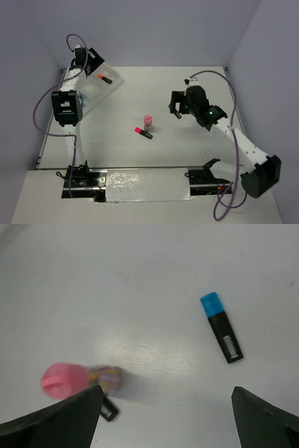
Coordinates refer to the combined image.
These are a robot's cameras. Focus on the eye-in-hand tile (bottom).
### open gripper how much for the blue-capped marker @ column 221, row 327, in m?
The blue-capped marker @ column 221, row 327: about 0.026 m.

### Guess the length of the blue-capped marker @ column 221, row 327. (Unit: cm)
Around 10.4 cm long.

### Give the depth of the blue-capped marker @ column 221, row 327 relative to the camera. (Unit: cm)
Close to 32.2 cm.

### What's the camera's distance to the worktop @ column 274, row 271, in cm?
Roughly 32.4 cm from the viewpoint.

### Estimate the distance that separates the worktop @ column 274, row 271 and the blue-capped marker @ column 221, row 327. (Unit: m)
Approximately 0.112 m.

